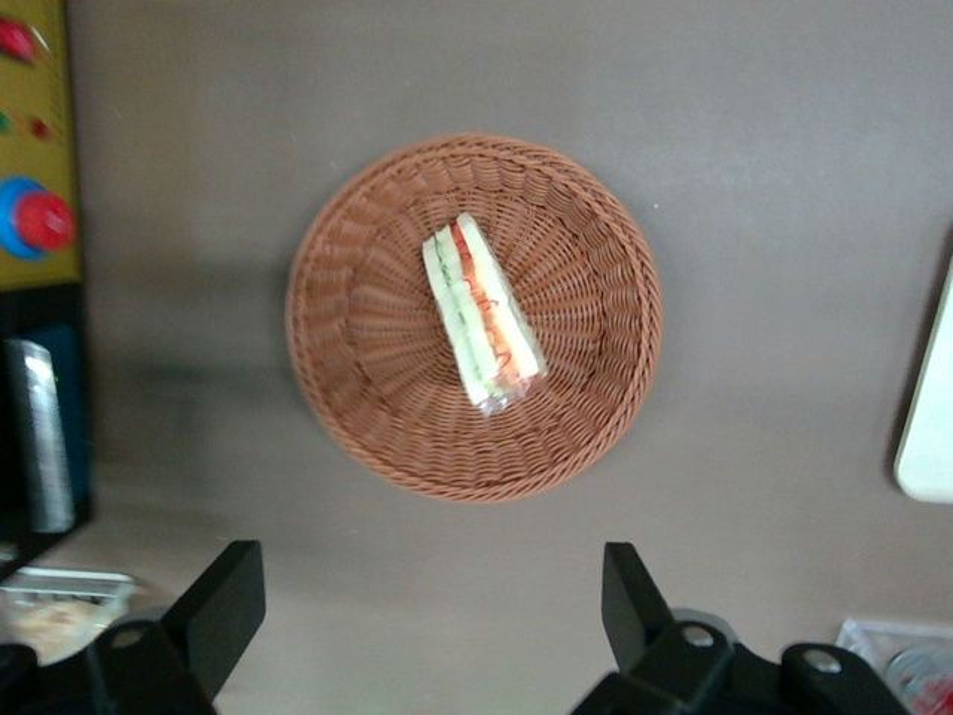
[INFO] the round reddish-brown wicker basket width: 29 cm.
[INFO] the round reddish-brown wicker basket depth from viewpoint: 50 cm.
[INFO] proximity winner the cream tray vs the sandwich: The sandwich.
